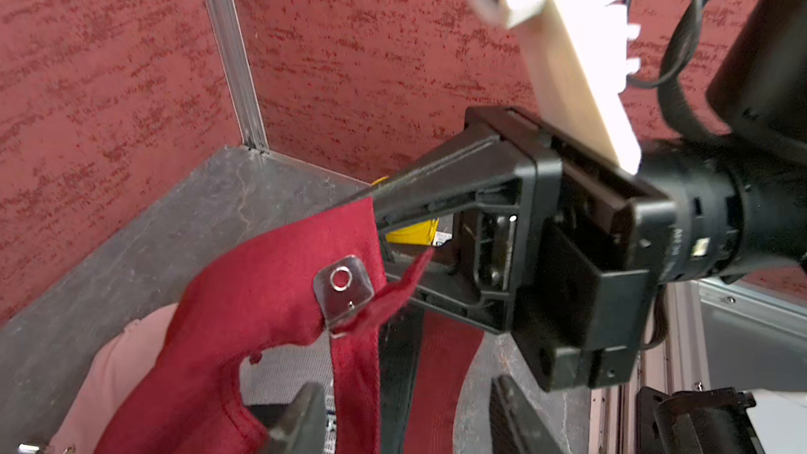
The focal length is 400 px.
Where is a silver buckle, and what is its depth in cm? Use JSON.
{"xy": [343, 289], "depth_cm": 12.3}
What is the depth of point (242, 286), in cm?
12.4
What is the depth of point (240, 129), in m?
0.830
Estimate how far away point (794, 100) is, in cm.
13.2
